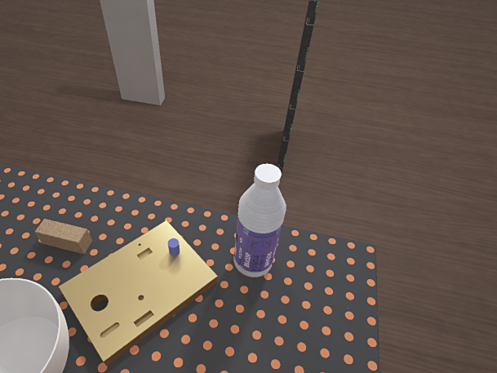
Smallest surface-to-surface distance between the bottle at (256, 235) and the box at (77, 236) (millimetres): 230
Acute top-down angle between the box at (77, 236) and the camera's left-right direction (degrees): 12
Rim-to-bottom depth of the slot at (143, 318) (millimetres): 10
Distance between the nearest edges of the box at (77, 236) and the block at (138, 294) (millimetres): 39
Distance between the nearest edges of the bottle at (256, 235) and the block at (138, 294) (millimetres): 38
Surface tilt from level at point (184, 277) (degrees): 0
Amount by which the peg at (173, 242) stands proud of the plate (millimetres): 24
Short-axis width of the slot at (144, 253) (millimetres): 11
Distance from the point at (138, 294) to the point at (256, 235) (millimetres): 187
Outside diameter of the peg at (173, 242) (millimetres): 17
